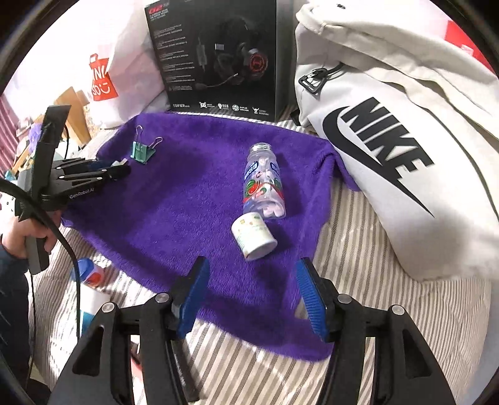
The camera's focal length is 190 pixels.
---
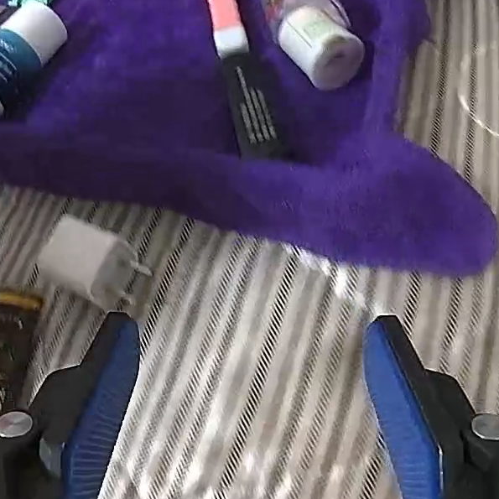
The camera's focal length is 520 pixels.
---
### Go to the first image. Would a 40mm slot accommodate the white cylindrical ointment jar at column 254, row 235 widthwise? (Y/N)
Y.

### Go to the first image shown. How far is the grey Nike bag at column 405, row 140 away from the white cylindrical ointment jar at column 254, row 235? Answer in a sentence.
In the real scene, the grey Nike bag at column 405, row 140 and the white cylindrical ointment jar at column 254, row 235 are separated by 146mm, point to point.

